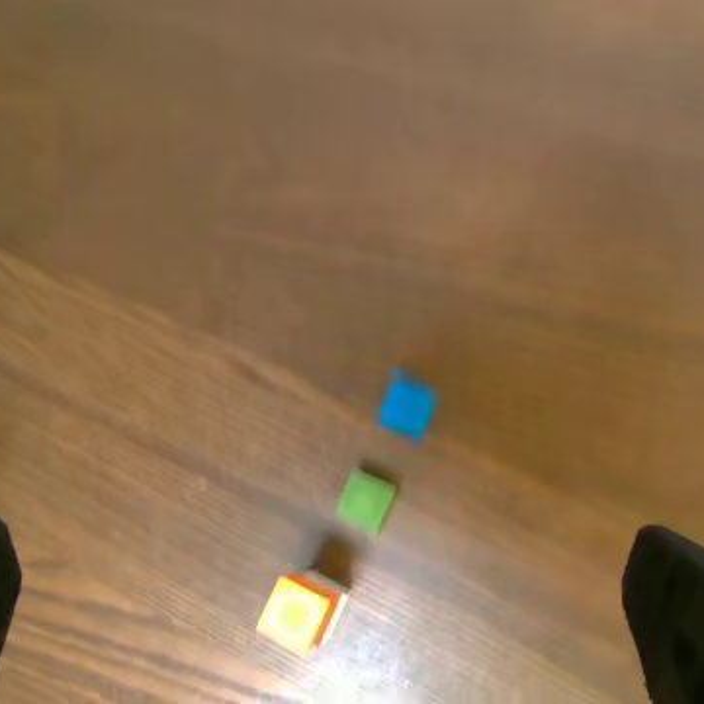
<question>From the camera's view, if a tape measure were pulled out from the gripper to reach the blue cube at <407, 407>, which way would it extend, right or left?</question>
<answer>right</answer>
<question>With the picture turned half a revolution, where would the blue cube at <407, 407> lie relative to the gripper, left or right?</question>
<answer>left</answer>
